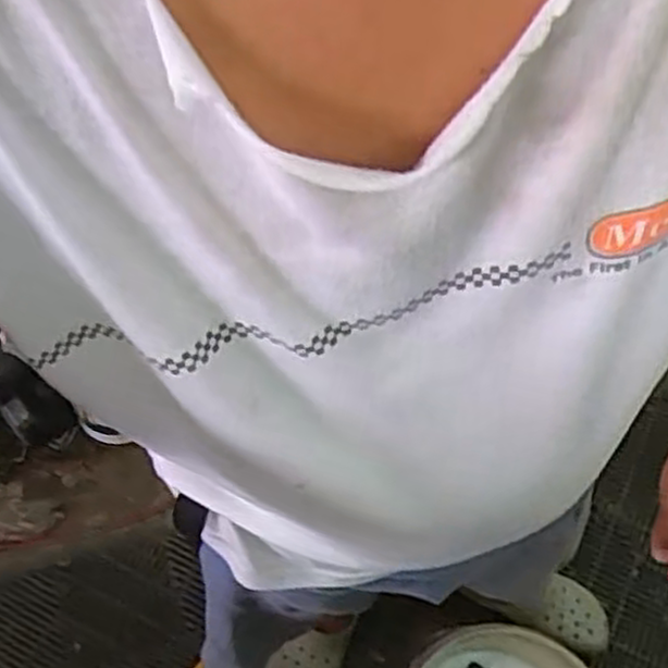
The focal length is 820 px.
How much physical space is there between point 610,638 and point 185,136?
138.5 centimetres

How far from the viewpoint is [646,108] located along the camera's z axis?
0.26m

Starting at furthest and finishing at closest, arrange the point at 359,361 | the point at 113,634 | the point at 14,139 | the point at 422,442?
the point at 113,634
the point at 422,442
the point at 359,361
the point at 14,139

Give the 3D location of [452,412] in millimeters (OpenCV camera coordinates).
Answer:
(53, 36, 370)

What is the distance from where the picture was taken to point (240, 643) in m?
0.81

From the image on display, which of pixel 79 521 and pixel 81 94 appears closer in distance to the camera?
pixel 81 94

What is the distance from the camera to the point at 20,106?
0.23 m

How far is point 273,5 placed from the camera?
22.2cm

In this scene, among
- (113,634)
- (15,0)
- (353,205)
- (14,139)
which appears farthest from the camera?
(113,634)

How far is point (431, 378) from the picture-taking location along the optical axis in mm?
355

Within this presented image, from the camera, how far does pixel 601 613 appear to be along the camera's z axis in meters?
1.40

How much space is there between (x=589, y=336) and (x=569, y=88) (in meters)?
0.12

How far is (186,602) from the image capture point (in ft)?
4.67

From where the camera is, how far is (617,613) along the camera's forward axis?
143.2cm

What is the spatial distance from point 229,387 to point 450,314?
9.4cm

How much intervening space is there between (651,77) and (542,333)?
11.6 cm

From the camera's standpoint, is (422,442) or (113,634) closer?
(422,442)

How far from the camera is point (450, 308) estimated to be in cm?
32.9

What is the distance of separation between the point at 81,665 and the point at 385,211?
1.29 metres

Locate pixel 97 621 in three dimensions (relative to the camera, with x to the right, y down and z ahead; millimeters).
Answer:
(-409, 497, 1368)

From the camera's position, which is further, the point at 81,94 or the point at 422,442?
the point at 422,442

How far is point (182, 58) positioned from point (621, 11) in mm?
121

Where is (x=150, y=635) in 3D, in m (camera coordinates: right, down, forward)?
(-0.318, 0.525, 1.380)
